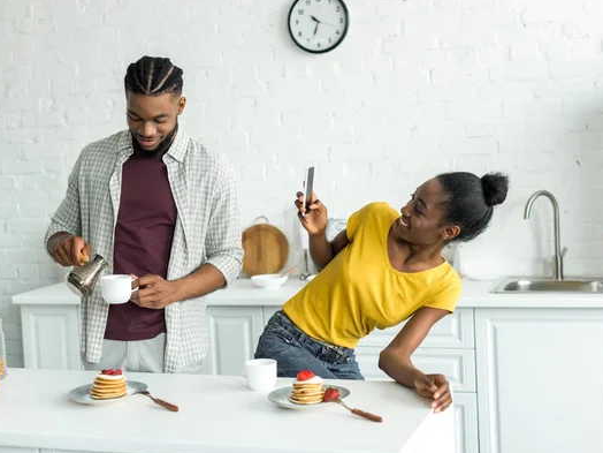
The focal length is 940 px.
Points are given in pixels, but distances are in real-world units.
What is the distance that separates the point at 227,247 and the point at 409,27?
1.89 metres

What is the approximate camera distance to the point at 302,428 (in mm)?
2134

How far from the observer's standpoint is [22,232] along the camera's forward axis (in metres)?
4.95

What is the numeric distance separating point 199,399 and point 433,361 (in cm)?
168

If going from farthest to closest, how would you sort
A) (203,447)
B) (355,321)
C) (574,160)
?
(574,160), (355,321), (203,447)

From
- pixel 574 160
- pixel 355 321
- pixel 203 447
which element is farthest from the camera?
pixel 574 160

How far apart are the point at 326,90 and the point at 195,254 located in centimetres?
185

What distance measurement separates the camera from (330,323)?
2719 millimetres

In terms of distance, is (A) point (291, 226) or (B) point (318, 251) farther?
(A) point (291, 226)

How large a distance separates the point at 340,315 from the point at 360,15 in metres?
2.08

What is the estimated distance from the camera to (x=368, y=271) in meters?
2.70

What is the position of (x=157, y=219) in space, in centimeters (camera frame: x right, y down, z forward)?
(-43, -2, 281)

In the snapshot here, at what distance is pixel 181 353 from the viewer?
280 centimetres

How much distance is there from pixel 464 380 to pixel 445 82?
1372 millimetres

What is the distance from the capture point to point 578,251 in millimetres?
4258

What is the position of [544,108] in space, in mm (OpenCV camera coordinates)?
(1088, -525, 4223)

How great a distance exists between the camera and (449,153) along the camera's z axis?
435cm

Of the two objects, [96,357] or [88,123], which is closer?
[96,357]

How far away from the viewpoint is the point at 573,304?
3640 mm

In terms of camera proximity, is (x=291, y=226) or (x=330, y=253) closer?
(x=330, y=253)

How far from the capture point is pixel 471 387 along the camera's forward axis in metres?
3.84

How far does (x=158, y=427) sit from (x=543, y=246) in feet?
8.39

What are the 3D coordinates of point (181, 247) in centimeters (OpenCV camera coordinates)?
(-36, 6, 281)
